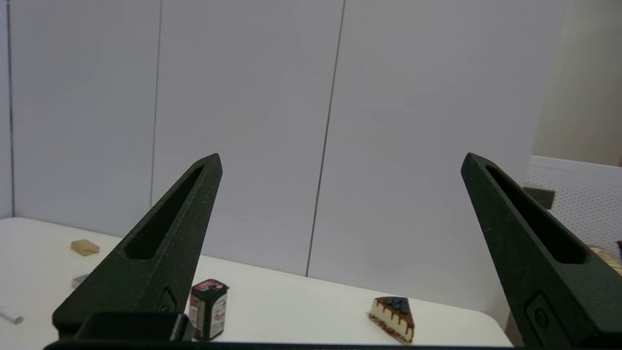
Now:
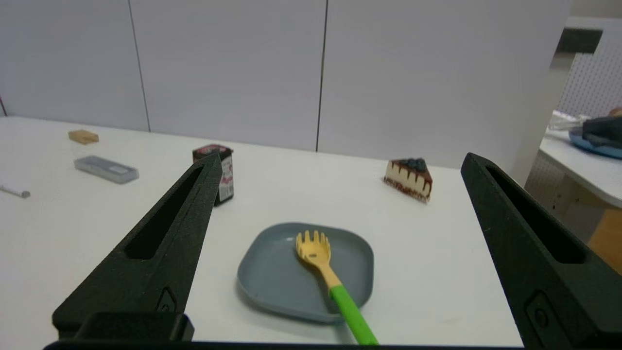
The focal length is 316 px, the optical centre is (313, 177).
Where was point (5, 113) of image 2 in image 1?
[12, 214]
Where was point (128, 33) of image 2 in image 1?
[147, 157]
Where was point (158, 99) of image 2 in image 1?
hidden
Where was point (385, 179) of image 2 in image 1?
[370, 315]
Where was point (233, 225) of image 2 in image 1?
out of view
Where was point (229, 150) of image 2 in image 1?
[225, 287]
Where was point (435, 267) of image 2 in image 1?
out of view
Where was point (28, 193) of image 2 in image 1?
[21, 319]
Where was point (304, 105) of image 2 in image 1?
[298, 233]
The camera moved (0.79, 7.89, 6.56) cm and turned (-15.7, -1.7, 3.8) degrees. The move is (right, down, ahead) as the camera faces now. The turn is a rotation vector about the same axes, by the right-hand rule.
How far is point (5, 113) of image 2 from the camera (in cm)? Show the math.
In image 1: (12, 214)
Lens distortion: small
Without the rotation = (12, 214) rotated by (15.7, 1.7, -3.8) degrees = (30, 146)
Shift in y = 146 − 113 = 33 px
Pixels from centre = 146 − 177 = -31 px
Depth = (focal length × move down − pixels from centre × move ahead) ÷ shift = (316 × 7.89 − (-31) × 6.56) ÷ 33 = (2493.24 − (-203.36)) ÷ 33 = 2696.6 ÷ 33 = 81.7 cm
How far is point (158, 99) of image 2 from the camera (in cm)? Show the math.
In image 1: hidden, so can't triangulate
Depth by eye ≈ 71.1 cm
